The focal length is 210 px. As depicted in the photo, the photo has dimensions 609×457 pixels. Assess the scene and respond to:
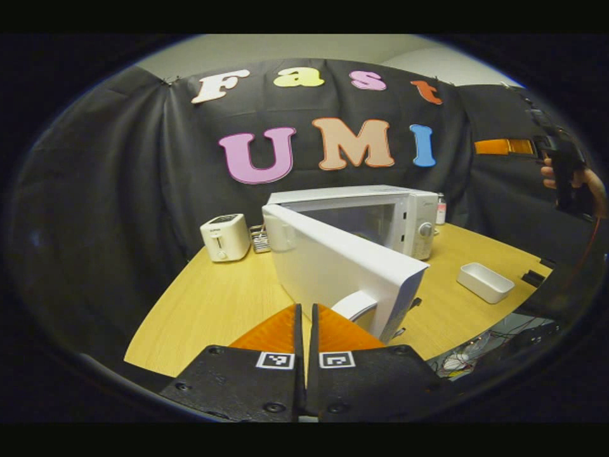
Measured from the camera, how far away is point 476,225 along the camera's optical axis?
756 millimetres

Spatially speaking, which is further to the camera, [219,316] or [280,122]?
[280,122]

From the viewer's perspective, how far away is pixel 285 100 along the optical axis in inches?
25.68

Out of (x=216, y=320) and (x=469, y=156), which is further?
(x=469, y=156)

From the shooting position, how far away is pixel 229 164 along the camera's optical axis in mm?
727

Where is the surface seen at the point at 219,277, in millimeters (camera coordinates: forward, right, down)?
(519, -239, 154)

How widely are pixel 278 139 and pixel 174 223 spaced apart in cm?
60.3

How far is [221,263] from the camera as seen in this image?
614 mm

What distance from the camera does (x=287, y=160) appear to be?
0.75 meters

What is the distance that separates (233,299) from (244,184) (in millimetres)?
526

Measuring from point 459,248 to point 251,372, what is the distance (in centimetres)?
71.8

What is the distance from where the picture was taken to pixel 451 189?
2.551 ft

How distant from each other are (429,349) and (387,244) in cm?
34.0

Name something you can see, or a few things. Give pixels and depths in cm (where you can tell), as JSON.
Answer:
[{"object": "empty white tray", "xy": [485, 281]}, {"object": "curved handle", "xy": [358, 306], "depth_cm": 14.7}, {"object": "wooden table", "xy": [206, 304], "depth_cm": 38.7}, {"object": "white toaster", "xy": [225, 237], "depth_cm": 58.8}, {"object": "white microwave", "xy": [390, 212]}]

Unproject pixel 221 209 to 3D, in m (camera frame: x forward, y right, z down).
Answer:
(0.787, -0.344, -0.092)

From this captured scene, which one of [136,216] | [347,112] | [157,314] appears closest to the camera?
[157,314]

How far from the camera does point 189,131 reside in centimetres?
65.0

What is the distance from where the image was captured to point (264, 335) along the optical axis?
9.4cm
